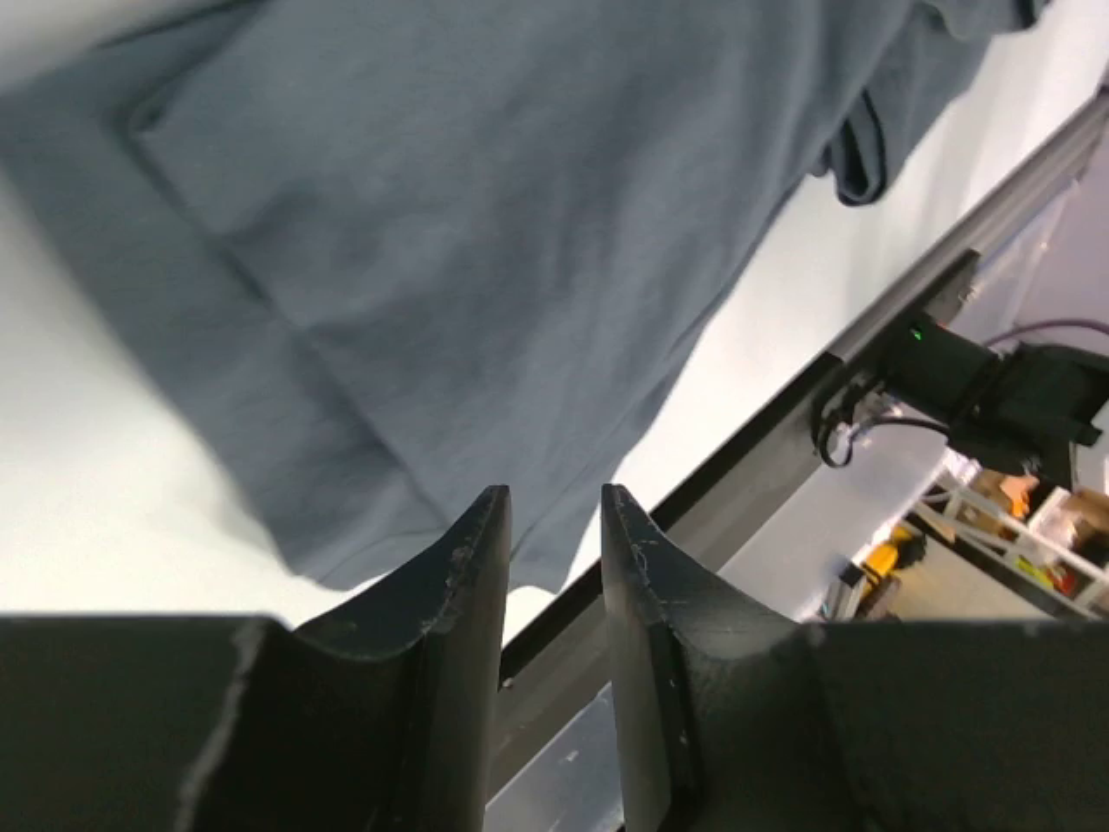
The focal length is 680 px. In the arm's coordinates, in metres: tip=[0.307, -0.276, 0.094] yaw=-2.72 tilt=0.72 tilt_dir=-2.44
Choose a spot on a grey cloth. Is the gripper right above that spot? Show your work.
Grey cloth: at (418, 247)
Where the gripper would land: (402, 367)
Offset right in the image ≈ 0.015 m
Offset up in the image ≈ 0.027 m
Image right, in the arm's axes = (cos(yaw), sin(yaw)) = (cos(-2.72), sin(-2.72)) = (-0.912, -0.409)
Image up, in the arm's axes = (-sin(yaw), cos(yaw)) = (0.409, -0.912)
Move = offset right * image right + offset up * image up = 0.015 * (-0.912, -0.409) + 0.027 * (0.409, -0.912) = (-0.003, -0.031) m
New position = tip + move = (0.307, -0.276) + (-0.003, -0.031) = (0.304, -0.307) m
Length of the move = sqrt((-0.003)^2 + (-0.031)^2) = 0.031 m
Lined up (within 0.02 m)? 0.031 >= 0.02, so no
